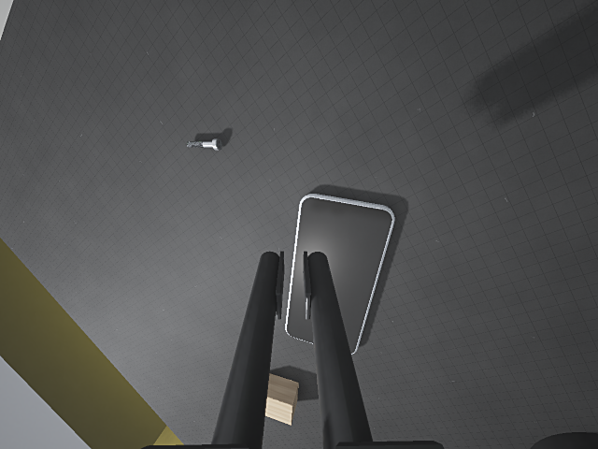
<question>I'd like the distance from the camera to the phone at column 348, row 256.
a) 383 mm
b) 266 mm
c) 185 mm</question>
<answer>c) 185 mm</answer>
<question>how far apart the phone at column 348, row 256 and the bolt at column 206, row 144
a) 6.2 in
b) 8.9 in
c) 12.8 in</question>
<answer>a) 6.2 in</answer>
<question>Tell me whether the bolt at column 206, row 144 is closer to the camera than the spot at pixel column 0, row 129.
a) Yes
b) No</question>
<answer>a) Yes</answer>
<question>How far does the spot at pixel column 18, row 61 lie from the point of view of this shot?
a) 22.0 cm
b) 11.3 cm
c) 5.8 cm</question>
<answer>a) 22.0 cm</answer>
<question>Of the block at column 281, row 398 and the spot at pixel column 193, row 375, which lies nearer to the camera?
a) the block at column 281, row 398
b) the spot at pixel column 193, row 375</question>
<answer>a) the block at column 281, row 398</answer>
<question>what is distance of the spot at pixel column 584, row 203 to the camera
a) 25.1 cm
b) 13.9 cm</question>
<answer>b) 13.9 cm</answer>
